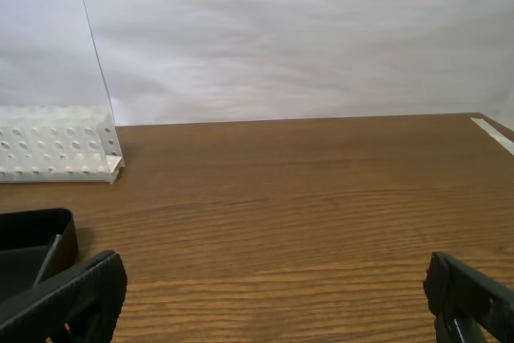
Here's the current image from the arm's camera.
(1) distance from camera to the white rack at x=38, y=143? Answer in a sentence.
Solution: Measured from the camera, the white rack is 405 millimeters away.
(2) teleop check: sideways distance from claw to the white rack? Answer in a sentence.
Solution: In the left-right direction, the white rack is displaced from the claw by 331 millimeters to the left.
